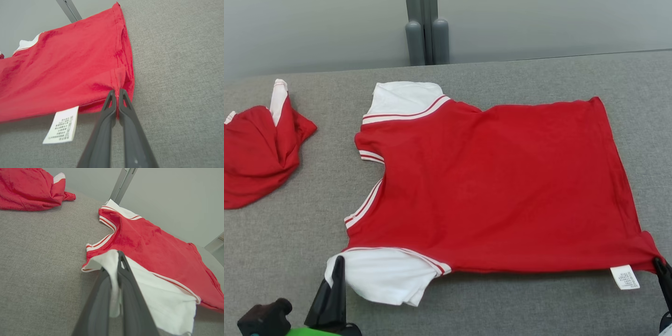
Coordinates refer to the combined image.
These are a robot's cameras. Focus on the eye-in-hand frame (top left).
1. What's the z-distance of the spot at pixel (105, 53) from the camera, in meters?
About 0.209 m
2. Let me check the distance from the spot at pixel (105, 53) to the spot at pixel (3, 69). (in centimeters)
About 27.9 cm
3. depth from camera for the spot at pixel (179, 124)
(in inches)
About 4.7 in
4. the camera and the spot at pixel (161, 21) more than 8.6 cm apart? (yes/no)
Yes
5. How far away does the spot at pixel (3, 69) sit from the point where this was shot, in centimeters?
About 28.8 cm
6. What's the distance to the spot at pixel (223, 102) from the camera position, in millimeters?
About 114 mm
